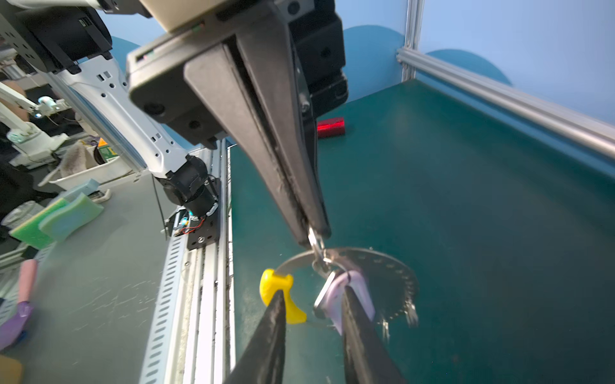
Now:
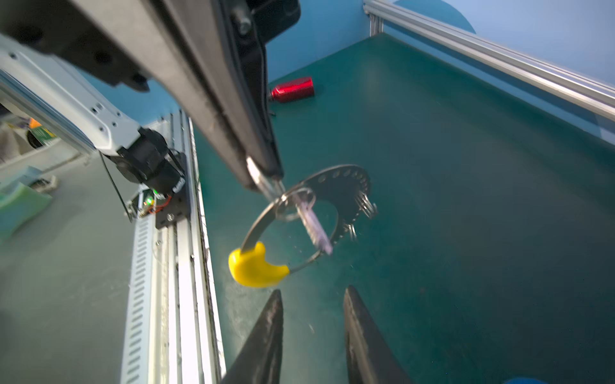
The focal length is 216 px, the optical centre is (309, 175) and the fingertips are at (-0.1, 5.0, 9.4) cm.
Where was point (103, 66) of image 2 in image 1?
[192, 130]
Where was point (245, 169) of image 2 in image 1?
[302, 227]
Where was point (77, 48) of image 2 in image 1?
[180, 118]
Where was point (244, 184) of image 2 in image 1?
[298, 240]
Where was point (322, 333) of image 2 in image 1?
out of view
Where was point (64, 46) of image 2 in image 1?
[174, 118]
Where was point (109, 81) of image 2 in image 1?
[192, 141]
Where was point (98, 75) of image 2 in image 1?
[185, 136]
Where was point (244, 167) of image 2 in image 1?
[301, 225]
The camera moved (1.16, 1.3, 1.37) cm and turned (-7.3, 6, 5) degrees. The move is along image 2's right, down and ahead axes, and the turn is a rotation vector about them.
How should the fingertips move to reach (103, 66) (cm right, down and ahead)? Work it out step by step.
Match in image 1: (192, 130)
Lens distortion: small
With the camera's turn undone = (192, 130) rotated by (7.3, -6, -5) degrees = (151, 109)
Shift in x = 151 - 103 = 48 px
Pixels from centre = 151 - 309 = -158 px
Depth = (focal length × move right - pixels from centre × move ahead) / shift = (216 × 1.16 - (-158) × 1.37) / 48 = (250.56 - (-216.46)) / 48 = 467.02 / 48 = 9.7 cm
Right of the camera ≈ -9.3 cm
Down from the camera ≈ -4.6 cm
Offset = (right, down, depth) - fingertips = (-9.3, -4.6, 9.7) - (-0.1, 5.0, 9.4) = (-9.2, -9.6, 0.3) cm
Is that point where the fingertips would close? no
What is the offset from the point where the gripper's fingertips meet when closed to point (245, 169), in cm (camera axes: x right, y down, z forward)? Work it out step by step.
Match in image 1: (302, 227)
Lens distortion: small
With the camera's turn undone = (302, 227) rotated by (7.3, -6, -5) degrees = (283, 200)
Shift in x = 283 - 245 = 38 px
Pixels from centre = 283 - 309 = -26 px
Depth = (focal length × move right - pixels from centre × move ahead) / shift = (216 × 1.16 - (-26) × 1.37) / 38 = (250.56 - (-35.62)) / 38 = 286.18 / 38 = 7.5 cm
Right of the camera = (x - centre x) × depth / focal length = (245 - 309) × 7.5 / 216 = -2.2 cm
Down from the camera = (y - centre y) × depth / focal length = (169 - 175) × 7.5 / 216 = -0.2 cm
Offset = (right, down, depth) - fingertips = (-2.2, -0.2, 7.5) - (-0.1, 5.0, 9.4) = (-2.1, -5.2, -1.9) cm
Is that point where the fingertips would close? no
